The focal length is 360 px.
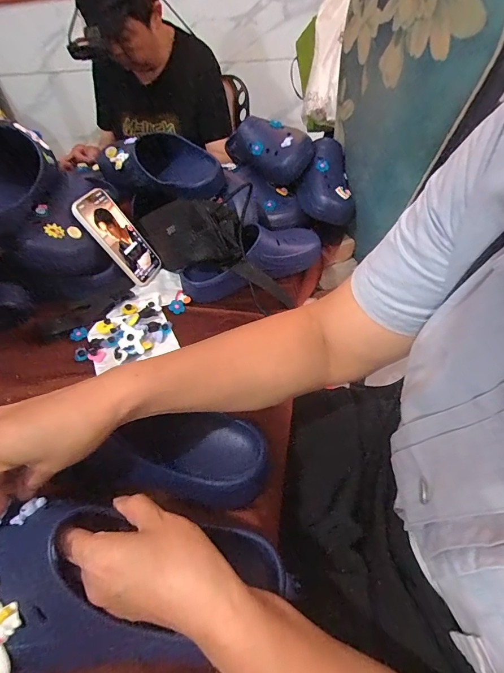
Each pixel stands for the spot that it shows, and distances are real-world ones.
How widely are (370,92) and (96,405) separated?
0.73m

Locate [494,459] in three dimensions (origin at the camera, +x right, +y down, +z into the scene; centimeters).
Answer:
(13.9, 7.1, 20.8)

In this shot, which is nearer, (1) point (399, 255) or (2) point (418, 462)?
(2) point (418, 462)

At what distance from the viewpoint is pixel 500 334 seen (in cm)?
20.3

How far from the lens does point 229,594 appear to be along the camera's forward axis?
23.1cm

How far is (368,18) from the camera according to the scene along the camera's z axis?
0.65m

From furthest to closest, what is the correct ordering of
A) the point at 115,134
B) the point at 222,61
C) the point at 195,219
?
the point at 222,61, the point at 115,134, the point at 195,219

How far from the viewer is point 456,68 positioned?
1.608 feet

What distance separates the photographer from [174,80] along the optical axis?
110.5 cm

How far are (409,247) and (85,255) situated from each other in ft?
1.65

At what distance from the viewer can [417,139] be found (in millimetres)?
575

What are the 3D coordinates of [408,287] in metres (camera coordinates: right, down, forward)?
(0.119, -0.038, 0.275)

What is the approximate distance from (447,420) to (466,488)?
1.64 inches

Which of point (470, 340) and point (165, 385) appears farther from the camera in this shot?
point (165, 385)

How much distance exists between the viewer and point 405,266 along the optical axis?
10.72 inches

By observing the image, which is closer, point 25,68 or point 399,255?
point 399,255

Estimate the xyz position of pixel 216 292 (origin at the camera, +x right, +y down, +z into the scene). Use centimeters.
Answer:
(-5.9, -7.3, 60.0)

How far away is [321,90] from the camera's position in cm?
104.1

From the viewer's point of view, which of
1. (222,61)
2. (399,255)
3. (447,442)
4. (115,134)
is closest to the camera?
(447,442)

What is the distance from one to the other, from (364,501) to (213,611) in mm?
240

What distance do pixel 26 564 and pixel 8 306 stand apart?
0.39 meters

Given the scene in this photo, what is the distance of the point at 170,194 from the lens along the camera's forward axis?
2.418ft

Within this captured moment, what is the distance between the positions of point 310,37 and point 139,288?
103.5cm
